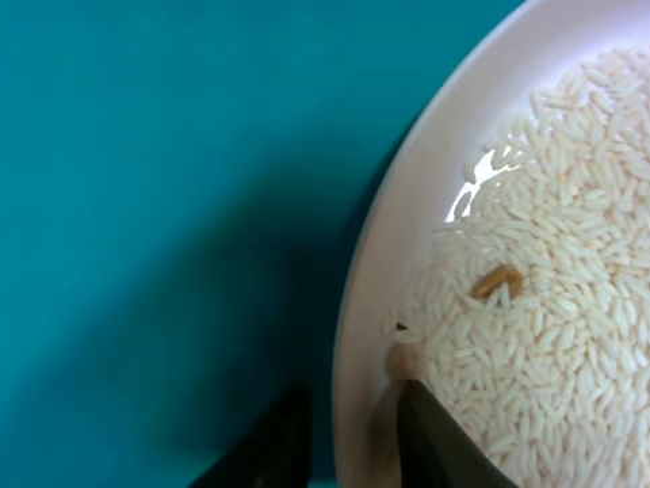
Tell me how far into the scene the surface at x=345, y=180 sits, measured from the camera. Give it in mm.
Roughly 96 millimetres from the viewpoint.

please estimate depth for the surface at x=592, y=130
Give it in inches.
Close to 3.5 inches.

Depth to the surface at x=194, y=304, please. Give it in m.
About 0.101 metres.

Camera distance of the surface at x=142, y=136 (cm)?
Roughly 10.2 centimetres.

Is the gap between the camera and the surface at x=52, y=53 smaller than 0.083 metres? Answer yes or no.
No

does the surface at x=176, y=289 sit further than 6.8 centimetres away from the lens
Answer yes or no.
Yes

